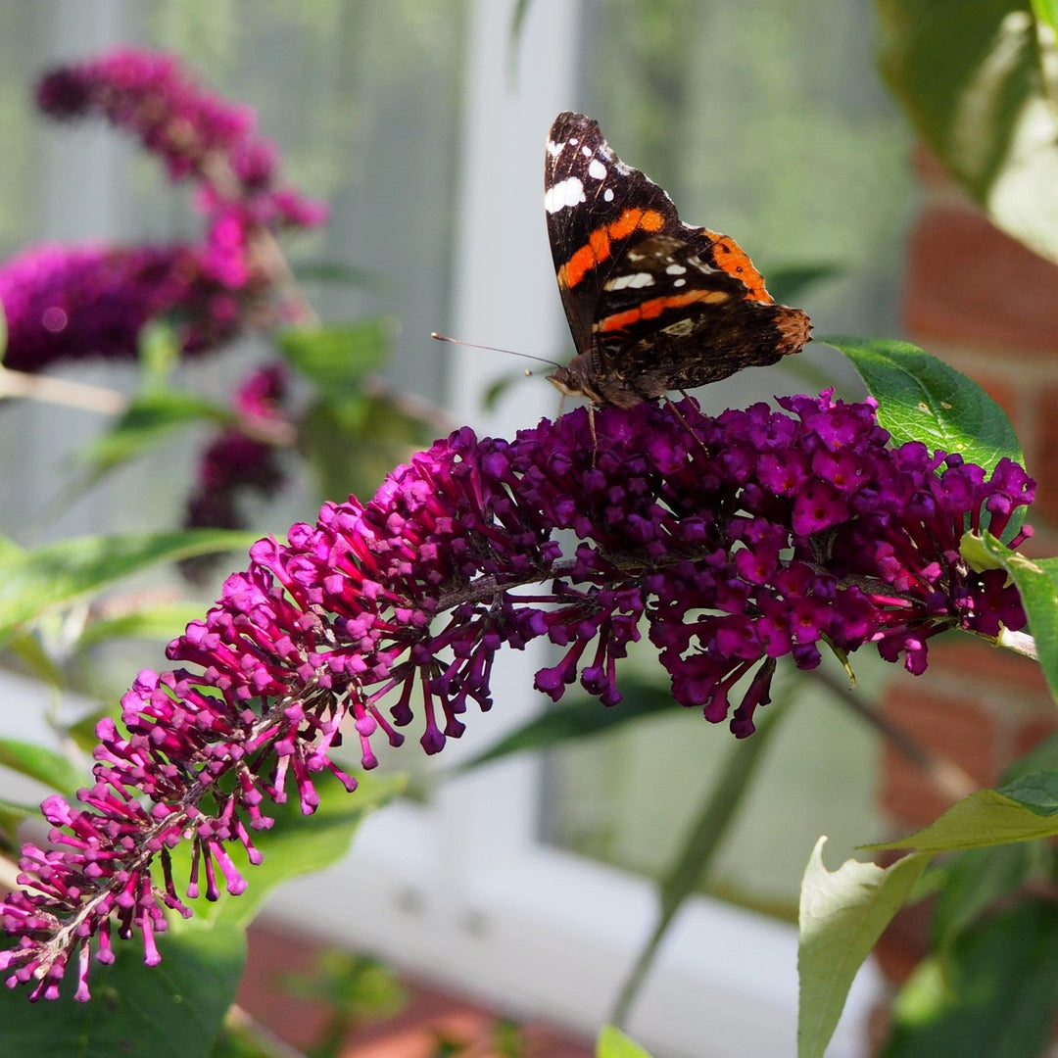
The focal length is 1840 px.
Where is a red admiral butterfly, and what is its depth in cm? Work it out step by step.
Pixel: (648, 282)
Edge pixels: (548, 139), (726, 375)
Apparent size = sqrt((726 - 548)^2 + (375 - 139)^2) = 296 px
Physical size: about 3.5 cm
Depth = focal length * physical size / apparent size = 1840 * 3.5 / 296 = 21.8 cm
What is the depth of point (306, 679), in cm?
18.4
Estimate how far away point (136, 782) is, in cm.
18.1
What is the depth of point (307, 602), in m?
0.186
